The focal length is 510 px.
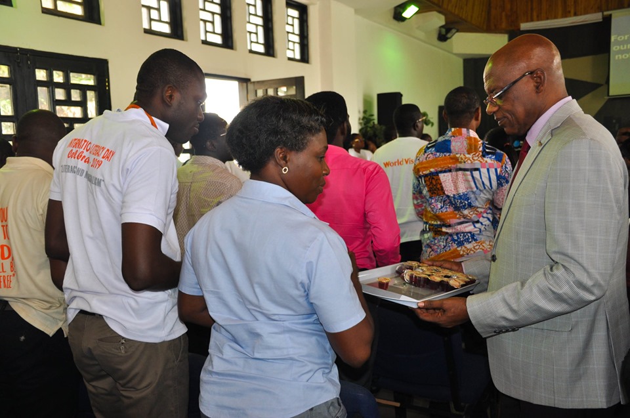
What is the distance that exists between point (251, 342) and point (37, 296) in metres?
1.29

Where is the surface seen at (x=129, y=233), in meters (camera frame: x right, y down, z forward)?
(-0.49, 0.06, 1.35)

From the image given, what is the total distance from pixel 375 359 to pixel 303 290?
110 centimetres

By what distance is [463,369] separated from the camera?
2.12m

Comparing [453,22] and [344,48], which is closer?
[344,48]

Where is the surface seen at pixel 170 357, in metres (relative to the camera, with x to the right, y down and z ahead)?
(-0.43, 0.45, 1.53)

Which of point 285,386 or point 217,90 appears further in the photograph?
point 217,90

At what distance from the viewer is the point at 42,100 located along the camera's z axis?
4820mm

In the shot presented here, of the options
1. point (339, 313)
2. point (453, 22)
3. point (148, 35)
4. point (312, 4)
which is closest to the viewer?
point (339, 313)

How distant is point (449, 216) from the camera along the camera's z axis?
2.46 metres

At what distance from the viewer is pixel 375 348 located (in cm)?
190

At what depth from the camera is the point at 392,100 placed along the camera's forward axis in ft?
30.1

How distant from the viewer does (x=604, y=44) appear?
10062 millimetres

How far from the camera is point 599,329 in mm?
1350

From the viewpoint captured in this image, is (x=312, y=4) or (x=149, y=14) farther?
(x=312, y=4)

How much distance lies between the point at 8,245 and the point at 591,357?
6.89ft

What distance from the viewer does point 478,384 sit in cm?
205

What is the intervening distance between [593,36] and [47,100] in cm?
998

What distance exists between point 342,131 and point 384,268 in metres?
0.93

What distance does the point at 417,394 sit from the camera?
2.05 meters

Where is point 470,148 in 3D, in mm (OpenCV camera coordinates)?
(740, -287, 2414)

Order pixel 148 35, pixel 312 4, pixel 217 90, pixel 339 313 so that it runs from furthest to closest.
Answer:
1. pixel 312 4
2. pixel 217 90
3. pixel 148 35
4. pixel 339 313

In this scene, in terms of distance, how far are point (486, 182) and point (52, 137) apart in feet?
6.41
